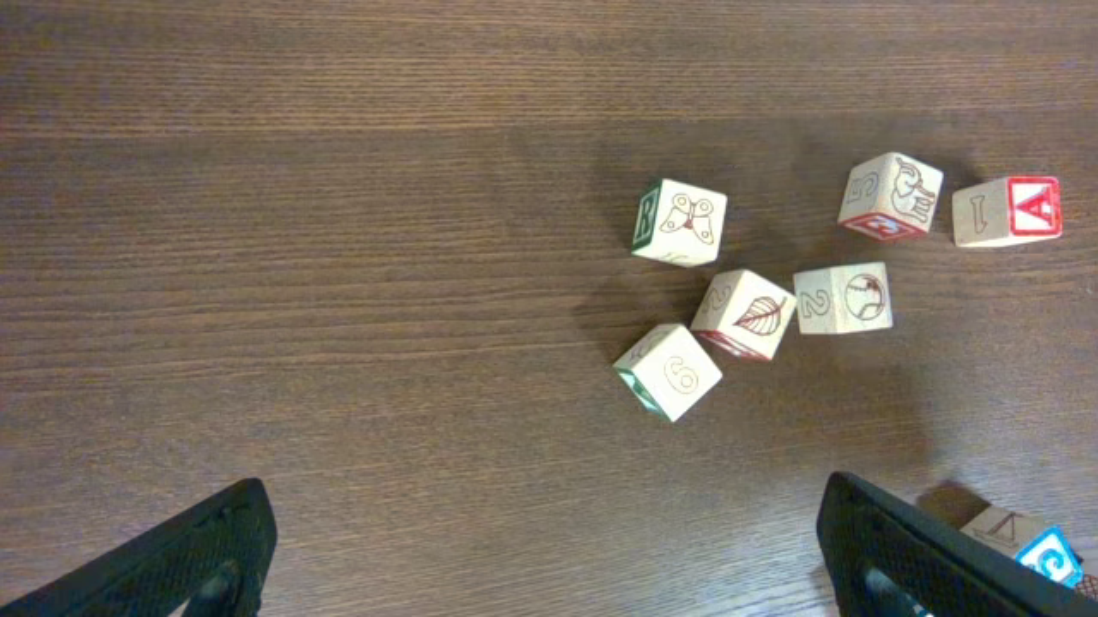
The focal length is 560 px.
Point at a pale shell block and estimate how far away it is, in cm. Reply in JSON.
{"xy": [745, 311], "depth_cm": 24.2}
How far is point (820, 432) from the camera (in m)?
0.28
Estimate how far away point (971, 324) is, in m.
0.30
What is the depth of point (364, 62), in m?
0.25
